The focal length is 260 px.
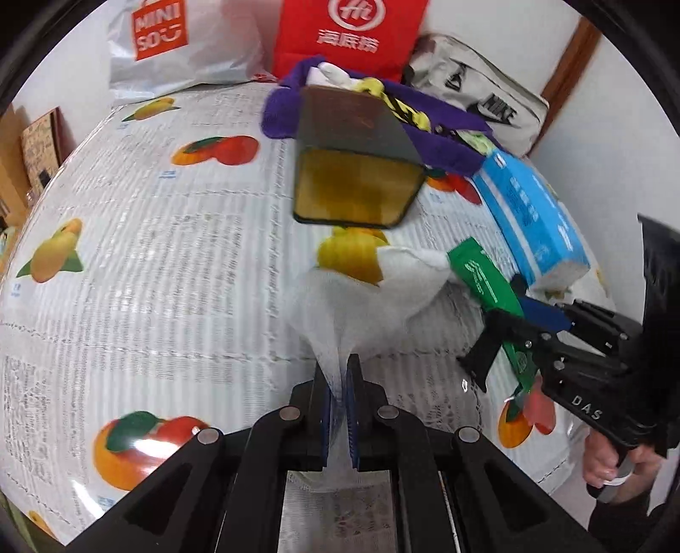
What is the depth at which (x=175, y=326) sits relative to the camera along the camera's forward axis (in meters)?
0.121

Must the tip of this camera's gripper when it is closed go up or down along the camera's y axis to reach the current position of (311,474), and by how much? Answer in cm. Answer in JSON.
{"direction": "down", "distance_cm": 4.6}

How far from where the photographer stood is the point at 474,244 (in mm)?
171

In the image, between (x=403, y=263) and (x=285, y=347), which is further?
(x=403, y=263)

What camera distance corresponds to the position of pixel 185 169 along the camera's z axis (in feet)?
0.575

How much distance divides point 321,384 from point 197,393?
0.067 meters

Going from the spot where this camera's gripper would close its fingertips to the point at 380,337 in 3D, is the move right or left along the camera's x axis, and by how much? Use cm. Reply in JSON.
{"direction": "right", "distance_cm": 2.5}

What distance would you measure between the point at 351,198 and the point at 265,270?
70 mm

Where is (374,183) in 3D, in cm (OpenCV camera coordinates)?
(2.4, -6.8, 14.8)

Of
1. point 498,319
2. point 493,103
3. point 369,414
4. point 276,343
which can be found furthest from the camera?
point 493,103

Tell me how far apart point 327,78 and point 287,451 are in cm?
35.9

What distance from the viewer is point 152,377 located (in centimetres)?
10.5

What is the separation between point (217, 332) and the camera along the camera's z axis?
0.125 metres

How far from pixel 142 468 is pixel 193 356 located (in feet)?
0.229

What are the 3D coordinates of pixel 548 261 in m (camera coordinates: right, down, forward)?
(0.191, -0.030, 0.176)

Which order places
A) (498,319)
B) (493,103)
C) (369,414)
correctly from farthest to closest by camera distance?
(493,103)
(498,319)
(369,414)

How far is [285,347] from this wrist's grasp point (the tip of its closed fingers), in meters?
0.027

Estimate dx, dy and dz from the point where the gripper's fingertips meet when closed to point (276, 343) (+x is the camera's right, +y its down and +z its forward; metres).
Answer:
(-0.030, -0.010, 0.000)

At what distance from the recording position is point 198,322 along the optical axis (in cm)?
12.5

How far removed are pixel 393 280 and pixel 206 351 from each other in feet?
0.382

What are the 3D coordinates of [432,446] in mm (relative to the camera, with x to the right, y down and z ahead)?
(29, 44, 64)

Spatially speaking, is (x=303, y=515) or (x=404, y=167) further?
(x=404, y=167)

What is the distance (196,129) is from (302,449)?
0.295 meters

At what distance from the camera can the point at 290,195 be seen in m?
0.183

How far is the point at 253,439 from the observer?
61 millimetres

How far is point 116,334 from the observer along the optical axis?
4.24 inches
